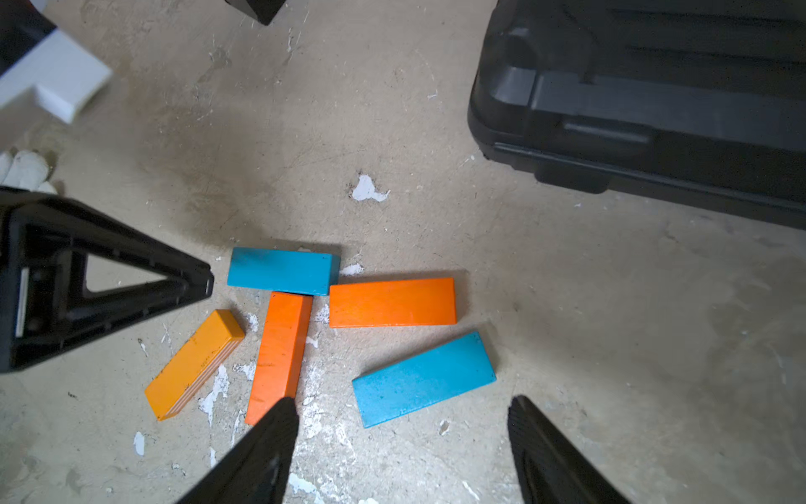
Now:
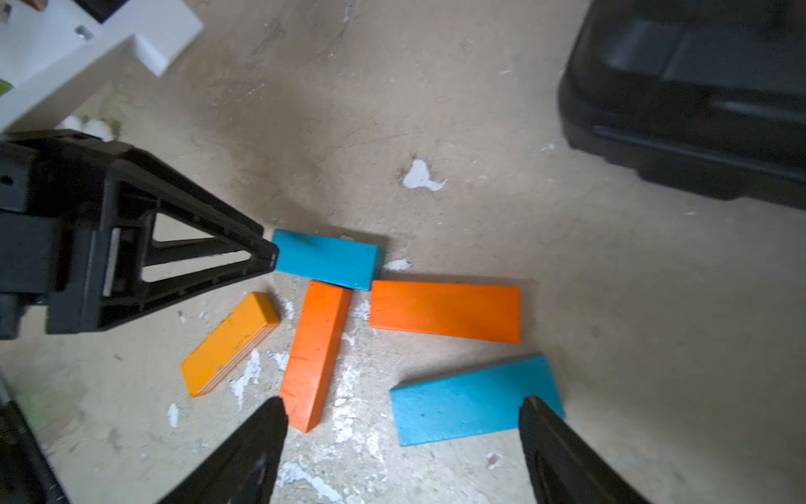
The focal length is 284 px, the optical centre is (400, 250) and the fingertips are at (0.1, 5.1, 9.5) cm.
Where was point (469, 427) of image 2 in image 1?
[421, 400]
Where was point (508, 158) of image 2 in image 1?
[439, 170]
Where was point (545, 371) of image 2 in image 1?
[478, 344]
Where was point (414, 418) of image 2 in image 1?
[375, 401]
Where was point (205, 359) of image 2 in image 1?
[170, 381]
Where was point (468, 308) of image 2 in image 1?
[415, 299]
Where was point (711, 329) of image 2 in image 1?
[598, 294]
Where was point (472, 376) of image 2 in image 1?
[420, 356]
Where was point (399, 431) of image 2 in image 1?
[362, 415]
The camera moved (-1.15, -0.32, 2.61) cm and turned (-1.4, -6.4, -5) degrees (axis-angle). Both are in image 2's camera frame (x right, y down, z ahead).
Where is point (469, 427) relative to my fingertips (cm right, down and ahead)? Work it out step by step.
In image 1: (421, 400)
Lens distortion: small
Corrected for the turn = (421, 400) rotated by (1.4, 6.4, 5) degrees = (440, 396)
Shift in y = 396 - 427 = -31 px
Pixels from centre = 396 - 250 = 146 px
Depth = (focal length * move down - pixels from centre * move ahead) / shift = (284 * (-0.32) - 146 * 2.61) / (-31) = (-90.88 - 381.06) / (-31) = -471.94 / (-31) = 15.2 cm
Right of the camera ≈ 3.7 cm
Down from the camera ≈ 8.8 cm
Offset = (right, down, depth) - fingertips = (3.7, 8.8, 15.2) - (0.1, 5.1, 9.5) = (3.6, 3.7, 5.7) cm
Would closing now pinch that exact spot? no
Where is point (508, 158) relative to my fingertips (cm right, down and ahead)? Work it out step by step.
In image 1: (439, 170)
Lens distortion: small
Corrected for the turn = (439, 170) rotated by (1.4, 6.4, 5) degrees = (480, 166)
Shift in x = 480 - 508 = -28 px
Pixels from centre = 480 - 400 = 80 px
Depth = (focal length * move right - pixels from centre * move ahead) / shift = (284 * (-1.15) - 80 * 2.61) / (-28) = (-326.6 - 208.8) / (-28) = -535.4 / (-28) = 19.1 cm
Right of the camera ≈ 7.3 cm
Down from the camera ≈ -5.8 cm
Offset = (right, down, depth) - fingertips = (7.3, -5.8, 19.1) - (0.1, 5.1, 9.5) = (7.2, -10.9, 9.6) cm
Would closing now pinch that exact spot? no
